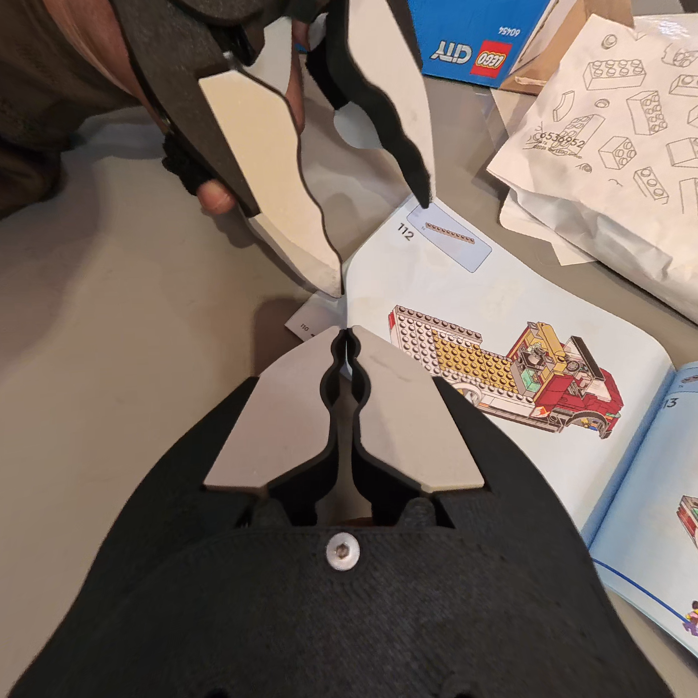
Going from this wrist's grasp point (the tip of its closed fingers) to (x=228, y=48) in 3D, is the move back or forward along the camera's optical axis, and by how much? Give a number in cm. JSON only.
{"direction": "back", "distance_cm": 4.4}

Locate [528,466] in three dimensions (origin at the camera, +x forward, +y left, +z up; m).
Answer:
(0.068, -0.041, -0.027)

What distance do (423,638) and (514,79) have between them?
0.326 meters

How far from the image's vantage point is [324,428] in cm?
7.8

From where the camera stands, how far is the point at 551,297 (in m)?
0.178

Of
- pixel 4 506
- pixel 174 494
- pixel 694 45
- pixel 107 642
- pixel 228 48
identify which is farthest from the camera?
pixel 694 45

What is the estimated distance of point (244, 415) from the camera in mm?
81

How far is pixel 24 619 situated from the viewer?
12.5cm

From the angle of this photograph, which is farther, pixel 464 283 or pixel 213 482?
pixel 464 283

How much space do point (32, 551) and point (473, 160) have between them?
329 millimetres

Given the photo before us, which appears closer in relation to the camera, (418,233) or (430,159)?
(430,159)

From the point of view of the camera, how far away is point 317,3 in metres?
0.103

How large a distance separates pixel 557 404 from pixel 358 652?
16.5cm

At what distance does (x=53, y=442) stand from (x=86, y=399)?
2.3 centimetres

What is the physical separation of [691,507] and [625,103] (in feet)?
0.698

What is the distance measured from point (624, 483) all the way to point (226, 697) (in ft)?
0.616

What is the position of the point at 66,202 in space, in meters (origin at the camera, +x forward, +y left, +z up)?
(0.174, 0.168, 0.087)

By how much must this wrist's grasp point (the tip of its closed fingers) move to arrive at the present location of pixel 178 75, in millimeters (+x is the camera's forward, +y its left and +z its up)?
(-57, 50, 73)

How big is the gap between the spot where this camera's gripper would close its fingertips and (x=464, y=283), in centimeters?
8.5

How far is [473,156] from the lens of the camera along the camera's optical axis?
0.206 m

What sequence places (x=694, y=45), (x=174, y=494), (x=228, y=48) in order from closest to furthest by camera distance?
1. (x=174, y=494)
2. (x=228, y=48)
3. (x=694, y=45)

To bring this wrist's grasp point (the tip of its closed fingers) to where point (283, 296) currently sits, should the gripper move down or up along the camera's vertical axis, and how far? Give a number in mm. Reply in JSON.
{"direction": "up", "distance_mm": 22}

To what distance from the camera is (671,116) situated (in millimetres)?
162

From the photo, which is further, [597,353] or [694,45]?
[694,45]

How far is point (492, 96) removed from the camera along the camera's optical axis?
221 millimetres

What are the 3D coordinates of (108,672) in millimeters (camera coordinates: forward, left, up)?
(38, 31, -42)

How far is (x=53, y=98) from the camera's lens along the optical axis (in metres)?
0.132
